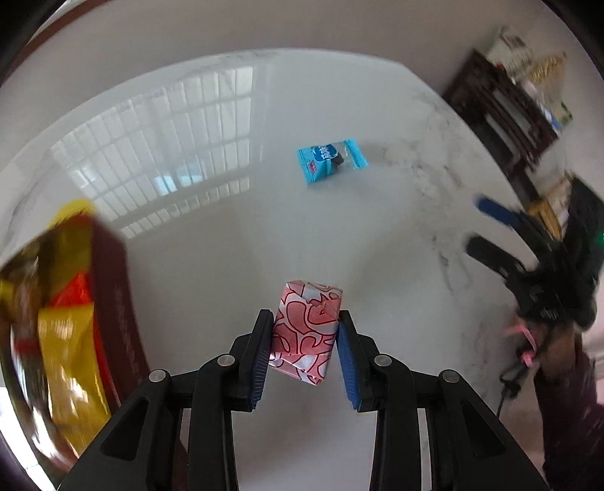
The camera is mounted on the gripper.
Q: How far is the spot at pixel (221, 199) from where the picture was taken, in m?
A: 0.181
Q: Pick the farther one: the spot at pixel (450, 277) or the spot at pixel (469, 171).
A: spot at pixel (469, 171)
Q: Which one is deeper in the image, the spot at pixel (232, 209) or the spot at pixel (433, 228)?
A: spot at pixel (433, 228)
